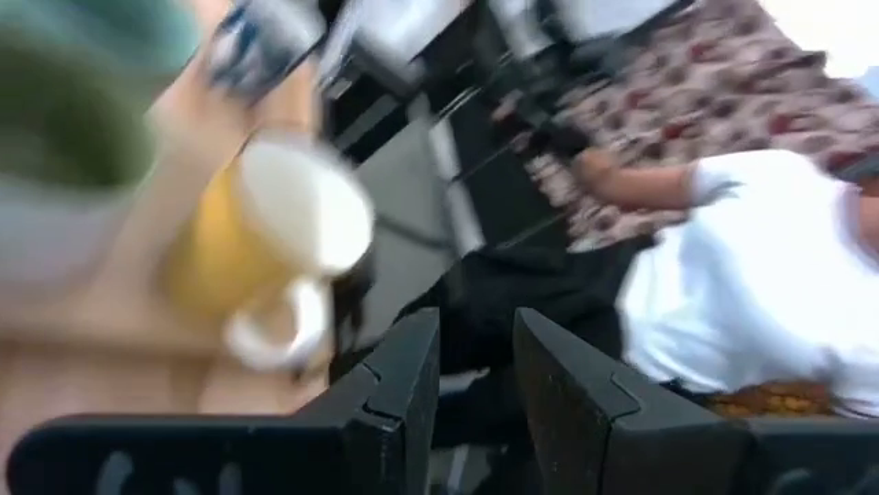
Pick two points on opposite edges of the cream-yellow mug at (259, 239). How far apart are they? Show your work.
Physical span ~ 8.1 cm
Edge pixels: (200, 205), (330, 281)
Span in the image = sqrt((330 - 200)**2 + (281 - 205)**2) = 151 px
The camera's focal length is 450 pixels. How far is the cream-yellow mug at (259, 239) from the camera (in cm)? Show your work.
Depth = focal length * physical span / span in the image = 450 * 8.1 / 151 = 24.1 cm
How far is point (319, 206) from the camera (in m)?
0.27
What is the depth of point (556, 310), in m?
0.77
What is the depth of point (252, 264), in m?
0.24
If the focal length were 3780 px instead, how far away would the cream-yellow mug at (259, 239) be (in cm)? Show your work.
Depth = focal length * physical span / span in the image = 3780 * 8.1 / 151 = 202.8 cm
